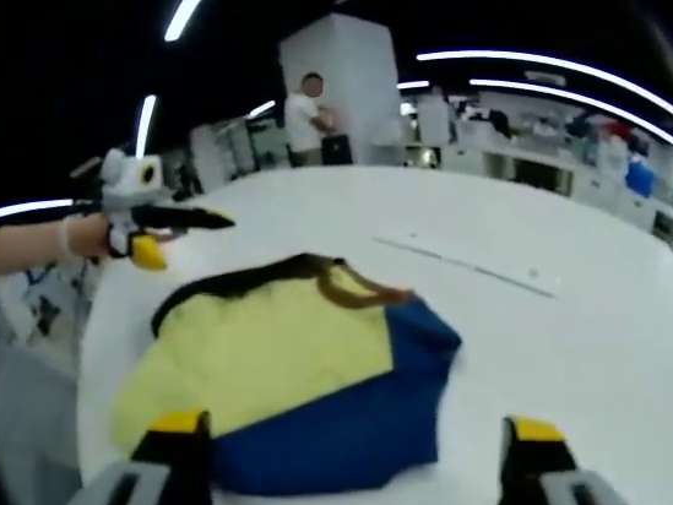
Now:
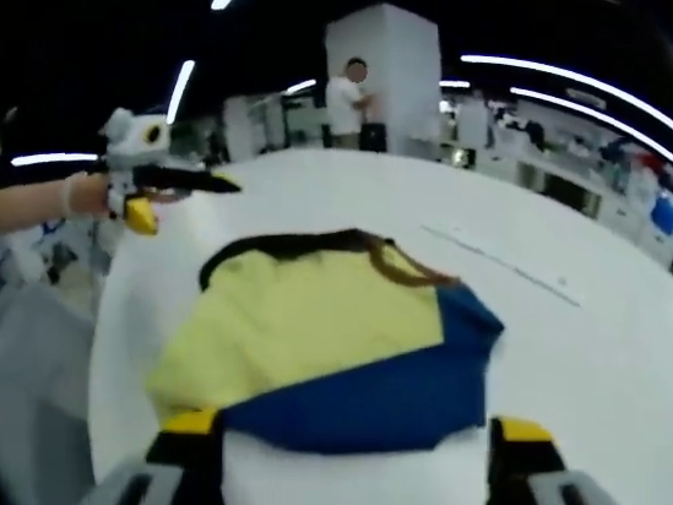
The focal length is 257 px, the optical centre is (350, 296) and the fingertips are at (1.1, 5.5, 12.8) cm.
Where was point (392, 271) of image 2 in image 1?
[339, 294]
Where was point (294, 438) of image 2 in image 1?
[245, 484]
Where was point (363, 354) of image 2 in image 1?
[306, 393]
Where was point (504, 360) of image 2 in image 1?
[466, 375]
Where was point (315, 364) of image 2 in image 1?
[260, 406]
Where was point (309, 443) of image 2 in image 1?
[260, 488]
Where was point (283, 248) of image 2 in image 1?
[228, 286]
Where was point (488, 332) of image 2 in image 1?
[443, 349]
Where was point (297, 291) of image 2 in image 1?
[243, 330]
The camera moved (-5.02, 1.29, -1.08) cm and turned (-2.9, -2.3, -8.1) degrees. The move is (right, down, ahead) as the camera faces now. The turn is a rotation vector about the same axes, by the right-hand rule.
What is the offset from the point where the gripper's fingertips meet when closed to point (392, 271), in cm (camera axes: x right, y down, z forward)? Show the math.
Same point in image 1: (339, 294)
Lens distortion: small
Without the rotation = (339, 294) rotated by (2.9, 2.3, 8.1) degrees = (351, 280)
Parallax in x = 351 − 392 = -41 px
Pixels from centre = 351 − 350 = 1 px
Depth = (focal length × move right − pixels from centre × move ahead) ÷ parallax = (257 × (-5.02) − 1 × (-1.08)) ÷ (-41) = (-1290.14 − (-1.08)) ÷ (-41) = -1289.06 ÷ (-41) = 31.4 cm
Right of the camera = (x − centre x) × depth ÷ focal length = (392 − 350) × 31.4 ÷ 257 = 5.1 cm
Down from the camera = (y − centre y) × depth ÷ focal length = (271 − 296) × 31.4 ÷ 257 = -3.1 cm
Offset = (right, down, depth) − fingertips = (5.1, -3.1, 31.4) − (1.1, 5.5, 12.8) = (4.0, -8.6, 18.6) cm
Between the fingers? no
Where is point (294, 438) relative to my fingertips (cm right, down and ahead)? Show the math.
Same point in image 1: (245, 484)
Lens distortion: too large to triangulate
Estimated depth ≈ 14.9 cm
Right of the camera ≈ -3.7 cm
Down from the camera ≈ 9.3 cm
Offset = (right, down, depth) − fingertips = (-3.7, 9.3, 14.9) − (1.1, 5.5, 12.8) = (-4.8, 3.8, 2.1) cm
Between the fingers? no
